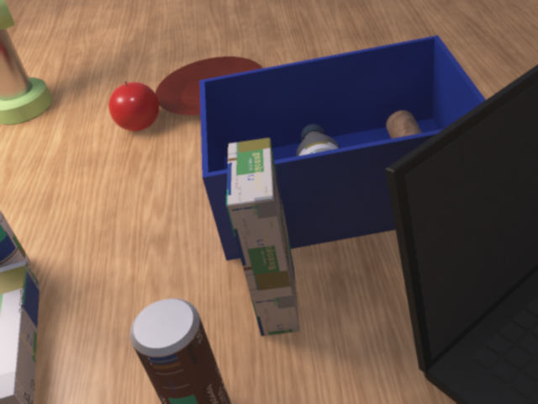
<question>Let me know the depth of the spot at (20, 69).</question>
<answer>96.5 centimetres.</answer>
<question>distance camera the box @ (262, 235)</question>
<answer>49.9 centimetres.</answer>
<question>Can you tell how far the spot at (526, 149) is from the camera?</question>
<answer>49.8 centimetres.</answer>
<question>How far away from the viewer does the spot at (289, 288) sit?</question>
<answer>54.2 centimetres.</answer>
<question>Please determine how far apart the box @ (262, 235) and the spot at (20, 69) are.</question>
<answer>65.6 centimetres.</answer>
<question>For the spot at (317, 114) and the spot at (258, 199), whose distance to the camera is larger?</question>
<answer>The spot at (317, 114).</answer>
